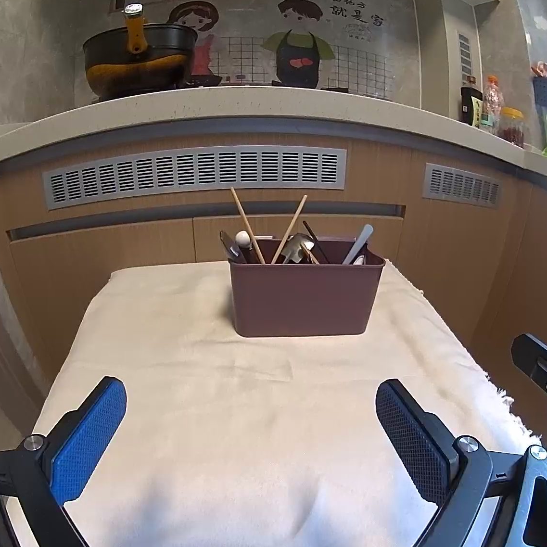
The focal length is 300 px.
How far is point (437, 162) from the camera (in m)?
0.498
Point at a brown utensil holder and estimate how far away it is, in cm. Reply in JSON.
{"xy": [292, 298], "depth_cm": 34.5}
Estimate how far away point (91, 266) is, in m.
0.552
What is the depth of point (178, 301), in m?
0.445
